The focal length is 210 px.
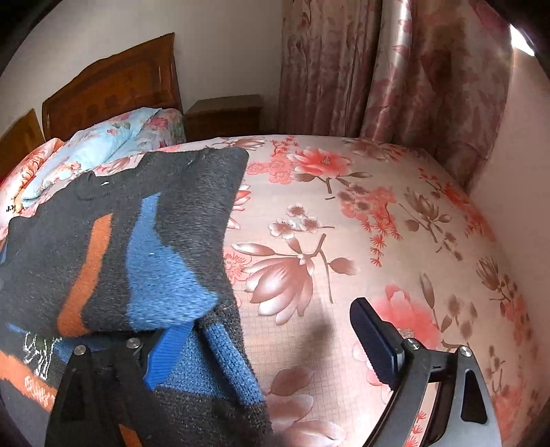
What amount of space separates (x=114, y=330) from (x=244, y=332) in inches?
3.21

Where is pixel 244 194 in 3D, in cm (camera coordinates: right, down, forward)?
(-2.8, -4.5, 20.7)

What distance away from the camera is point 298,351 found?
0.117 metres

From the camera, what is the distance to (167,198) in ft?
0.568

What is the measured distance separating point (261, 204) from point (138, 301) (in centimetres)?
13.9

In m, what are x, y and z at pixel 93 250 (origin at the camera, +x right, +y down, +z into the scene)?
(-0.160, 0.009, 0.138)

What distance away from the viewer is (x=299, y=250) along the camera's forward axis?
16.6cm

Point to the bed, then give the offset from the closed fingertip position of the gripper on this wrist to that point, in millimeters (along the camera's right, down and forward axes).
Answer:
(377, 224), offset (100, -52, 57)

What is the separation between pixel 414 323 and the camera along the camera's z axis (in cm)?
12.4

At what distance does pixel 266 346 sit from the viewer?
0.393 ft

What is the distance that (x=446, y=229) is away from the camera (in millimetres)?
186

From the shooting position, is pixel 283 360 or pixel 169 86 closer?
pixel 283 360

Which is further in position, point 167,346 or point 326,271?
point 326,271

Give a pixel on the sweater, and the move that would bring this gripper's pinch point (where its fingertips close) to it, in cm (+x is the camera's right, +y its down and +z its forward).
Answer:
(120, 247), offset (-12.2, -3.0, 0.7)

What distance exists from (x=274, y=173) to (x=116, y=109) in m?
1.715

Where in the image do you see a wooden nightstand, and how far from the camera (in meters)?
[223, 113], 1.118 meters

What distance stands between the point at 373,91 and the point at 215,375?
0.412m

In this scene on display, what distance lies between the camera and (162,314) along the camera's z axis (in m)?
0.087

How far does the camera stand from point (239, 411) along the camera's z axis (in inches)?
3.14

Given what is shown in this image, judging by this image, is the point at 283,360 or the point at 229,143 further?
the point at 229,143
